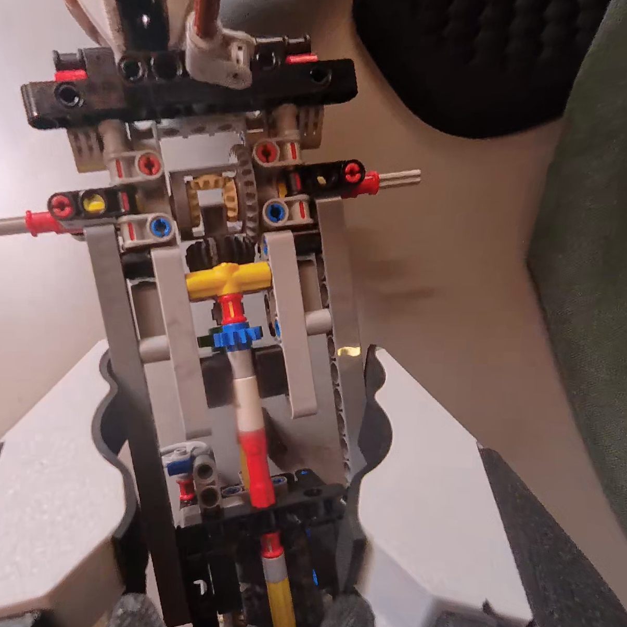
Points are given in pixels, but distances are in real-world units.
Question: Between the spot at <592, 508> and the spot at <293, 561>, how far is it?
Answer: 0.151 m.

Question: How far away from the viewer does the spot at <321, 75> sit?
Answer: 0.127 m.

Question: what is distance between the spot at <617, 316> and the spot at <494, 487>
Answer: 0.154 m.

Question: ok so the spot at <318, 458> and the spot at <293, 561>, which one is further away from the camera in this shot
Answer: The spot at <318, 458>.

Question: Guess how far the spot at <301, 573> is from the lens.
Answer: 0.122 m.

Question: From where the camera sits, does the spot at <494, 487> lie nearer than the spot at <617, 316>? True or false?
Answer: True.

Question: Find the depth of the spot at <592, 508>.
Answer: 0.199 m.

